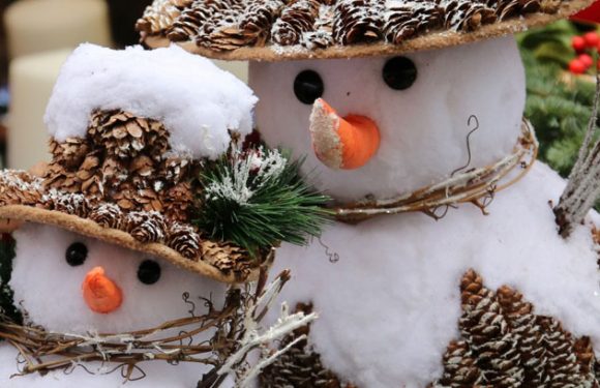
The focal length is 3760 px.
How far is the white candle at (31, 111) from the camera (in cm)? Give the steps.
Edge pixels: (42, 52), (19, 168)
Physical size ≈ 9.1 cm
Size in pixels = sqrt((42 - 19)^2 + (168 - 52)^2) = 118 px
Depth = focal length * physical size / size in pixels = 3760 * 9.1 / 118 = 290.0 cm
